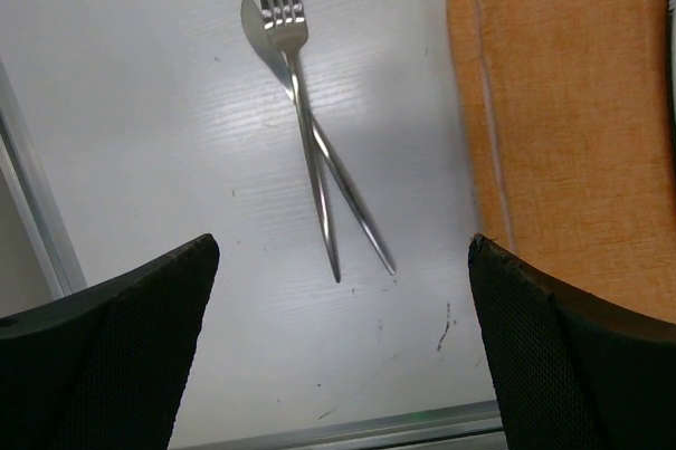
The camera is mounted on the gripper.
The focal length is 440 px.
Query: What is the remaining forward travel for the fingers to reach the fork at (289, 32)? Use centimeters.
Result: 18.4
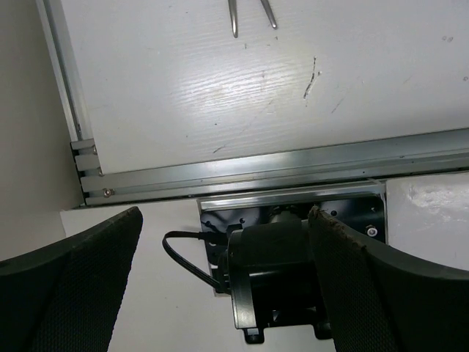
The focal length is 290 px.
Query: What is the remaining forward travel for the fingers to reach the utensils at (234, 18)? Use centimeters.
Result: 22.8
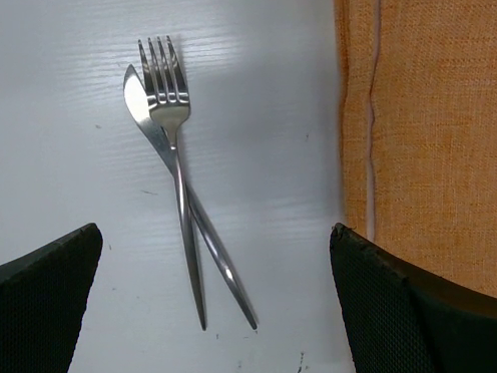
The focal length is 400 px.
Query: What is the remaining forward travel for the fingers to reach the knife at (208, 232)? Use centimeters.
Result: 7.3
